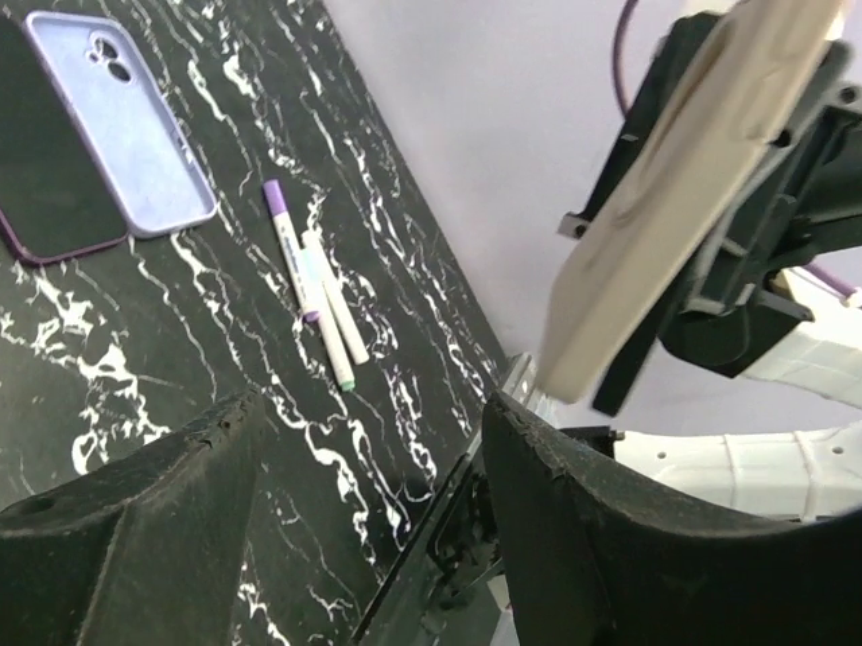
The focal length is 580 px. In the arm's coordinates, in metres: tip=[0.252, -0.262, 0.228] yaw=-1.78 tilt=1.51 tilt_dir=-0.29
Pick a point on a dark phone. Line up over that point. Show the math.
Dark phone: at (2, 128)
Spot straight below the gripper: (9, 532)
Offset right in the picture ≈ -0.077 m
Offset up in the picture ≈ 0.198 m
Picture right, in the arm's axes = (cos(yaw), sin(yaw)) = (cos(-1.78), sin(-1.78)) = (-0.208, -0.978)
Picture up, in the arm's axes = (-sin(yaw), cos(yaw)) = (0.978, -0.208)
Move = offset right · picture right + offset up · picture up = -0.077 · (-0.208, -0.978) + 0.198 · (0.978, -0.208) = (0.210, 0.034) m
Goal = tip + move = (0.252, -0.262) + (0.210, 0.034) = (0.462, -0.228) m
Length of the move = √(0.210² + 0.034²) = 0.213 m
Lined up before moving (within 0.02 m)? 0.213 ≥ 0.02, so no
